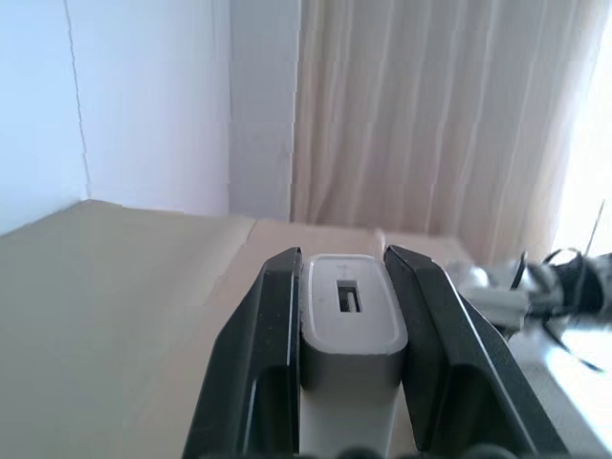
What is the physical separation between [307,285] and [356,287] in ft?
0.04

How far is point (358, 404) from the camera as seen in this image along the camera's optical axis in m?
0.08

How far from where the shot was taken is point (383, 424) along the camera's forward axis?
8.0 cm

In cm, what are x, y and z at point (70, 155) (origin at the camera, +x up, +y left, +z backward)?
(15.8, 49.7, -79.2)

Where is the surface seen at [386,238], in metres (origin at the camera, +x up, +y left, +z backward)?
(-0.017, -0.162, -0.760)

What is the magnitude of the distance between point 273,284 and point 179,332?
1.227 ft

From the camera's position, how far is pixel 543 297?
0.38 metres

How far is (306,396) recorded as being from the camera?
76mm

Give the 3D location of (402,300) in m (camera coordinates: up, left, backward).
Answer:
(-0.015, -0.020, -0.079)

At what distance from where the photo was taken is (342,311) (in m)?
0.08

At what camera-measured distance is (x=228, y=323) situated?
69 mm

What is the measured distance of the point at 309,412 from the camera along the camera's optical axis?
79 millimetres

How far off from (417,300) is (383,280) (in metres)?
0.01

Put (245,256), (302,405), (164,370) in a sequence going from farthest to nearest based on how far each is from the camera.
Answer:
1. (245,256)
2. (164,370)
3. (302,405)

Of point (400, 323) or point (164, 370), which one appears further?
point (164, 370)

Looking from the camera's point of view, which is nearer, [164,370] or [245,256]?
[164,370]

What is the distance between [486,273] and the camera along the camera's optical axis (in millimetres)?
371

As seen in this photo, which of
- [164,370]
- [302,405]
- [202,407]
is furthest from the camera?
[164,370]

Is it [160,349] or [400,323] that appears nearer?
[400,323]

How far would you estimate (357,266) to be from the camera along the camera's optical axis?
0.09m

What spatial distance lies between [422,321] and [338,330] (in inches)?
0.62

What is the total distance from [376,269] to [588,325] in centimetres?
41.1

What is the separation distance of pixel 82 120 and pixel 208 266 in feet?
1.67
